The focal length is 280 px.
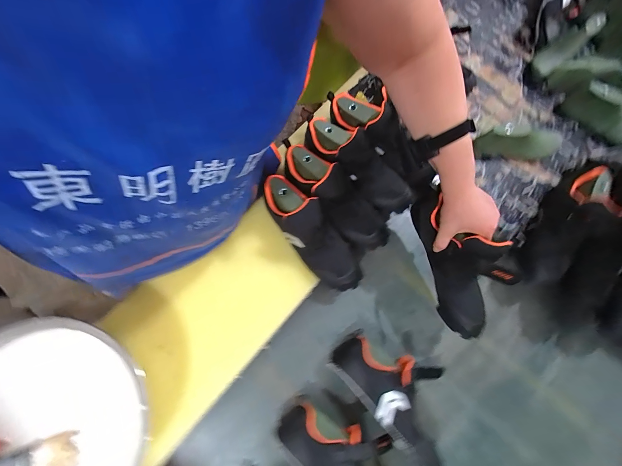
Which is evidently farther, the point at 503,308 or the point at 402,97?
the point at 503,308

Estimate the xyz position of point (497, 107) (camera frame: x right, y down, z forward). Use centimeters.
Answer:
(45.7, -30.8, 68.3)

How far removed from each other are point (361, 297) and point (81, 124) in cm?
56.6

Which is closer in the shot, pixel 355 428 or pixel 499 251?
pixel 499 251

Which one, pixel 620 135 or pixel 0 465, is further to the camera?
pixel 620 135

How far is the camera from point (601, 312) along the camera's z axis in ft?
1.931

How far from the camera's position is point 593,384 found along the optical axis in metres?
0.571

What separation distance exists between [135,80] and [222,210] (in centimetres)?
18.4

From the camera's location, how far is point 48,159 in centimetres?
16.9

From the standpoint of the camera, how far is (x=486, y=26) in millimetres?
753

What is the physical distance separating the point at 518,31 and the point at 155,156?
1.002m

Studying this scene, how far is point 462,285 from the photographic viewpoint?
479 millimetres

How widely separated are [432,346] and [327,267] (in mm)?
307

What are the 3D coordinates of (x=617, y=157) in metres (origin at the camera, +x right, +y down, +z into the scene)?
(0.632, -0.155, 0.575)

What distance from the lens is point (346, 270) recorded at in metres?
0.542

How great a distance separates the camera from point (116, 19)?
0.456ft

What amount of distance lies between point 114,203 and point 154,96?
0.102m

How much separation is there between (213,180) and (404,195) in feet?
1.424

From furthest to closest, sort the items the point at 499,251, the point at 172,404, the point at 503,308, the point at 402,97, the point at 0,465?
1. the point at 503,308
2. the point at 172,404
3. the point at 499,251
4. the point at 402,97
5. the point at 0,465

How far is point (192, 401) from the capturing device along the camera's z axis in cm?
52.8

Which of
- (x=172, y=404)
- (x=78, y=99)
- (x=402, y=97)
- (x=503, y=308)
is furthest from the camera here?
(x=503, y=308)

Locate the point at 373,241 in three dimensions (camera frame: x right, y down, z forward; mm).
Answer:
(130, 17, 576)

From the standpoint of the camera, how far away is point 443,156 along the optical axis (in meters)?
0.427
